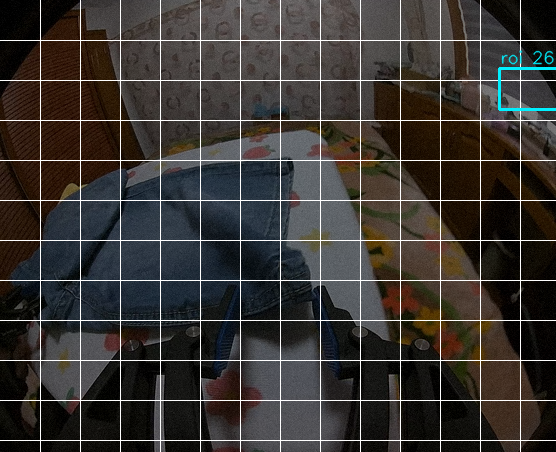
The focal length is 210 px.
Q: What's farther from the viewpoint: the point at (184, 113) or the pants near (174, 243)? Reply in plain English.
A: Comparing how far the point at (184, 113) and the pants near (174, 243) are from the camera, the farther is the point at (184, 113).
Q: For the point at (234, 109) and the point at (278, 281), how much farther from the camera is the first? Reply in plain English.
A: Relative to the point at (278, 281), the point at (234, 109) is further back by 1.55 m.
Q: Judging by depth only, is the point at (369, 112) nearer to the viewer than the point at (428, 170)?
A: No.
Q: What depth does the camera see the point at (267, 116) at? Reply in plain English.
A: Seen from the camera, the point at (267, 116) lies at a depth of 1.62 m.
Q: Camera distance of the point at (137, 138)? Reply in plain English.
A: Measured from the camera, the point at (137, 138) is 1.55 m away.
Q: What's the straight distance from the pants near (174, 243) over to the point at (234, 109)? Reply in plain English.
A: Between the pants near (174, 243) and the point at (234, 109), the distance is 1.89 m.
